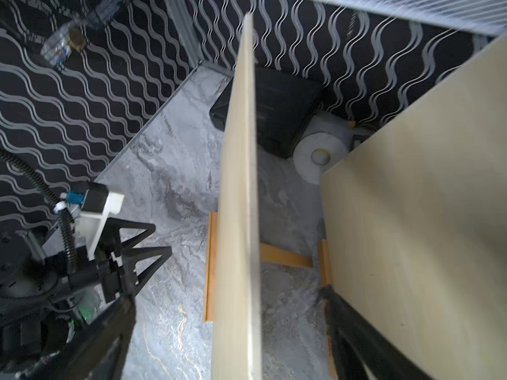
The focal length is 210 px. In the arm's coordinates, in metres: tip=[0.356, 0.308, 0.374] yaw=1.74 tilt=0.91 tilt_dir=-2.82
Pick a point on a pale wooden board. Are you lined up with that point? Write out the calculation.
Pale wooden board: at (433, 198)
Spot straight below the gripper: (266, 296)
Offset right in the image ≈ 0.190 m
Offset up in the image ≈ 0.090 m
Image right, in the arm's axes = (cos(yaw), sin(yaw)) = (cos(1.74), sin(1.74)) = (-0.168, 0.986)
Image up, in the arm's axes = (-sin(yaw), cos(yaw)) = (-0.986, -0.168)
Move = offset right × image right + offset up × image up = 0.190 × (-0.168, 0.986) + 0.090 × (-0.986, -0.168) = (-0.121, 0.172) m
Target = tip + move = (0.356, 0.308) + (-0.121, 0.172) = (0.235, 0.480) m
Length of the move = √((-0.121)² + 0.172²) = 0.210 m
Lined up (within 0.02 m)? 0.210 ≥ 0.02, so no
